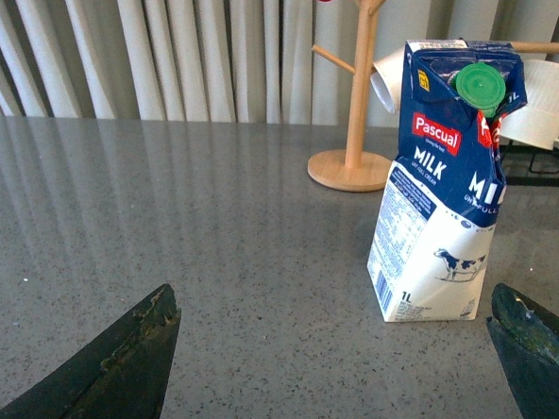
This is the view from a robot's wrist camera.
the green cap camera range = 22.3cm
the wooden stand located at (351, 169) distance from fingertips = 44.3cm
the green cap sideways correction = 10.2cm right
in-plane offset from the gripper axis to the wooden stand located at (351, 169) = 7.3cm right / 14.6cm down
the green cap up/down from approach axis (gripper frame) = 2.3cm up
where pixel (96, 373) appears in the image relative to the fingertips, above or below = below
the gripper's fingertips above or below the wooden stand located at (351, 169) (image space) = below
